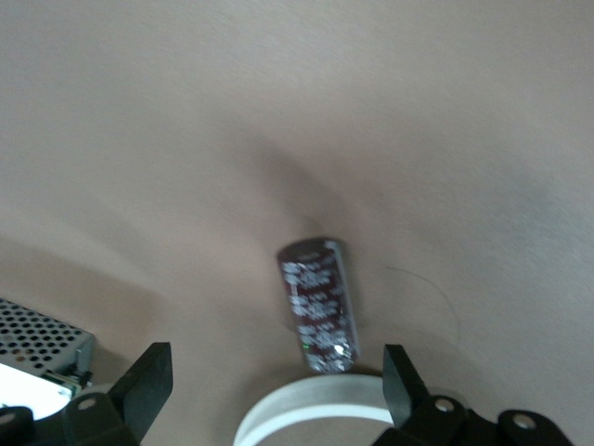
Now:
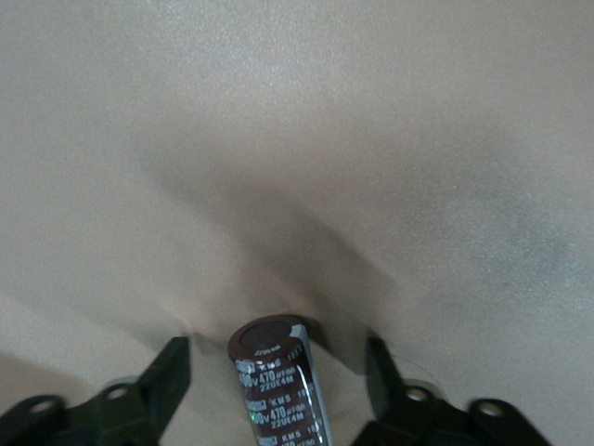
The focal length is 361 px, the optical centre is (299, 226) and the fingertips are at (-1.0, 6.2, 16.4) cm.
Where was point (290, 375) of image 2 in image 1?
[326, 277]
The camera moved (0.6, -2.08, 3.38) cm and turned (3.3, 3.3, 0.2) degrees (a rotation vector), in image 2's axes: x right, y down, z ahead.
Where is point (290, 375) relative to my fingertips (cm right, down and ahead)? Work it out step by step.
Same point in image 1: (326, 277)
Lens distortion: small
Without the rotation = (326, 277) rotated by (-3.3, -3.3, -0.2) degrees = (306, 298)
Shift in y = 298 - 375 = -77 px
Pixels from centre = 298 - 226 = 72 px
Depth = (focal length * move down - pixels from centre * move ahead) / shift = (361 * (-2.08) - 72 * 3.38) / (-77) = (-750.88 - 243.36) / (-77) = -994.24 / (-77) = 12.9 cm
Right of the camera = (x - centre x) * depth / focal length = (290 - 299) * 12.9 / 361 = -0.3 cm
Down from the camera = (y - centre y) * depth / focal length = (375 - 226) * 12.9 / 361 = 5.3 cm
Offset = (right, down, depth) - fingertips = (-0.3, 5.3, 12.9) - (-1.0, 6.2, 16.4) = (0.7, -0.9, -3.5) cm
If I closed now, would that point be between the fingertips? maybe
